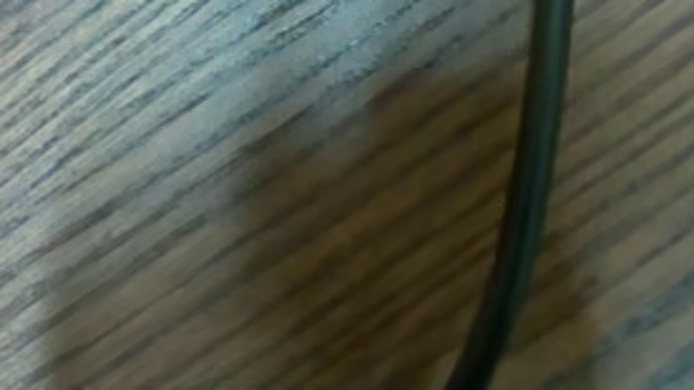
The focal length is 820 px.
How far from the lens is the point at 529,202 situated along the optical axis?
10.8 centimetres

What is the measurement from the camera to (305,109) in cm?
11.0

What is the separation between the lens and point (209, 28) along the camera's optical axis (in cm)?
11.0

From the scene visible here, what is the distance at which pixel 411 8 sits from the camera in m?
0.108

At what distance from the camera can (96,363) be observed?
11.6cm

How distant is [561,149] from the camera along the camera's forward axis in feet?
0.355

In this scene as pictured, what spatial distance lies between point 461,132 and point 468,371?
0.032 meters

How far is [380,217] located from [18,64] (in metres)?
0.054

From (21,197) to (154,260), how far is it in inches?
0.81

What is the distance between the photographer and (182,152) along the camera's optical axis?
0.112m

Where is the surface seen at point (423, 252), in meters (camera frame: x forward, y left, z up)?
(0.111, -0.010, -0.008)

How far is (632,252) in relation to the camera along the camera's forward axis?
10.9 cm

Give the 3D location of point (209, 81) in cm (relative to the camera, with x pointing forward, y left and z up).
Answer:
(11.1, 1.8, 1.5)

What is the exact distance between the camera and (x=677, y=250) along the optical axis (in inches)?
4.27

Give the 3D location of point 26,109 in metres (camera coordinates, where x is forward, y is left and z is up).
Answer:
(0.113, 0.044, 0.012)

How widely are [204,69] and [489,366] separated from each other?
0.183ft
